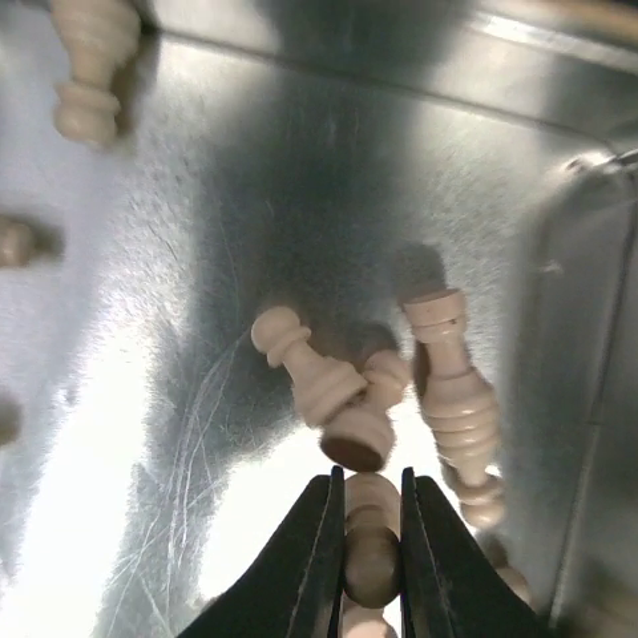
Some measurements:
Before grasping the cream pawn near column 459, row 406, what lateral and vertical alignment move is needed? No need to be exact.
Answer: 2 cm to the right and 0 cm up
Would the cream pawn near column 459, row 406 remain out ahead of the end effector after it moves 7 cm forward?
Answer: nope
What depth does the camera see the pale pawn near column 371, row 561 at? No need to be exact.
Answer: 8 cm
